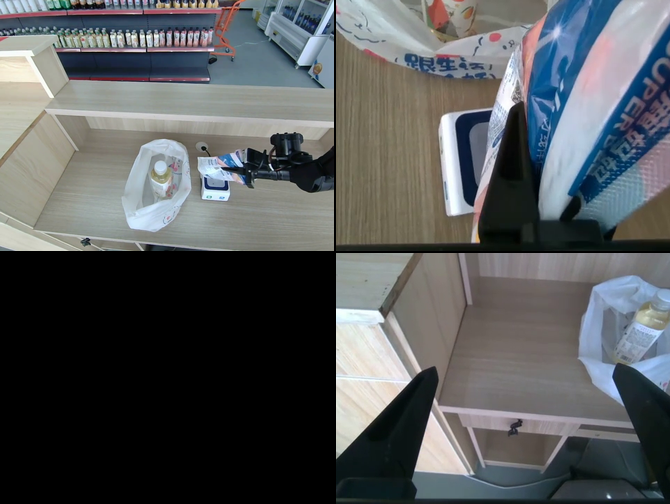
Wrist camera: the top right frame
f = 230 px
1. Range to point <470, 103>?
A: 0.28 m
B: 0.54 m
A: 0.28 m
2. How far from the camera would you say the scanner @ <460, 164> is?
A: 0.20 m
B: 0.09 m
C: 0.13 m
A: 0.20 m
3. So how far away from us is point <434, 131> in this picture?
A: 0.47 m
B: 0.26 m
B: 0.26 m
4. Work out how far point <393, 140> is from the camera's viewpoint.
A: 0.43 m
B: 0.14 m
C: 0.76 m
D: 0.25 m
D: 0.25 m
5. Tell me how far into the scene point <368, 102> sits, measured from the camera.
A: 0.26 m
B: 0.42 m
A: 0.26 m
